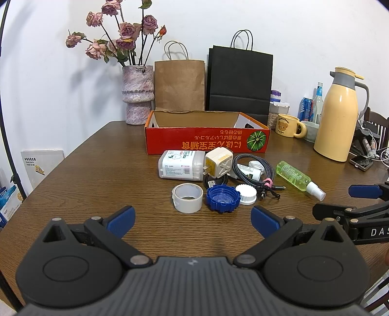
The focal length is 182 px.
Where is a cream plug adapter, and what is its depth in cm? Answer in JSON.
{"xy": [217, 164], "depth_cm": 30.3}
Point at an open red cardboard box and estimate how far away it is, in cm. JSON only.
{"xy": [206, 143], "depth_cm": 45.2}
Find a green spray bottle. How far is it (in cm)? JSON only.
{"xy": [298, 179], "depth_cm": 32.2}
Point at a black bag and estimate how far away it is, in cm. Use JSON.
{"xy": [239, 82], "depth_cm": 64.6}
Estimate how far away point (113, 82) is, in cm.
71.6
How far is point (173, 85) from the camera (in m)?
0.688
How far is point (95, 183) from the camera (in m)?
0.320
